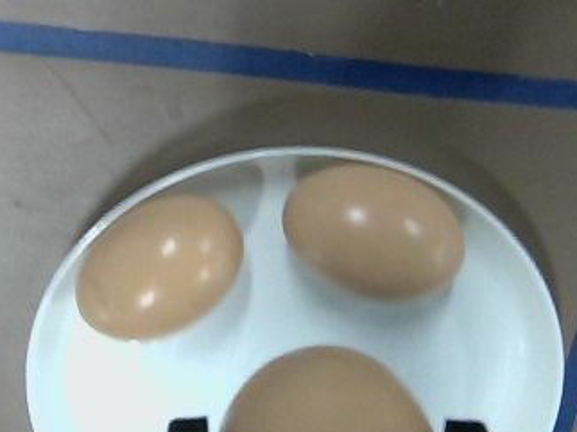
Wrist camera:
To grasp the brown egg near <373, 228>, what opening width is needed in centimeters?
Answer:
About 3.9 cm
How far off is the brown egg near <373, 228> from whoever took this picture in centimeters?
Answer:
About 24.8 cm
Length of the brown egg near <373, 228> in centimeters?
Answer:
About 5.7 cm
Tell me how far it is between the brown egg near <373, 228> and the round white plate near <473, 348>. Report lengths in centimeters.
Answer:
About 7.8 cm
